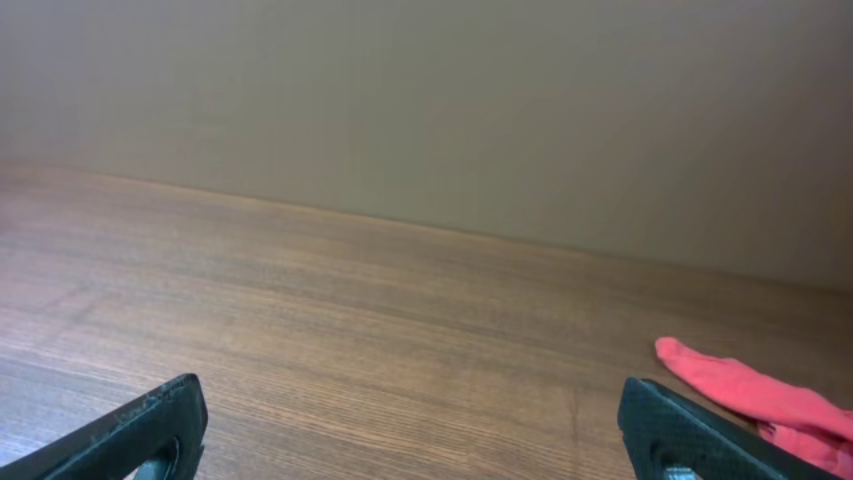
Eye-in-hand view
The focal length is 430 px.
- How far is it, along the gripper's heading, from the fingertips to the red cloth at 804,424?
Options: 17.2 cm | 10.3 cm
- 17.2 cm
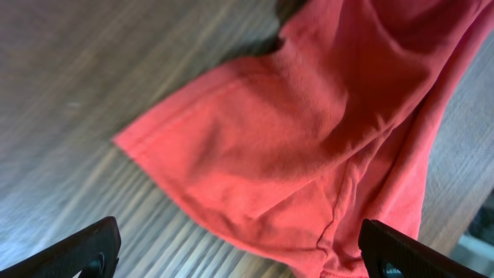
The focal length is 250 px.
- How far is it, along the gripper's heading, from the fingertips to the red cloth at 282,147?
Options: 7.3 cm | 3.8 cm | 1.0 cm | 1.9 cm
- 7.3 cm
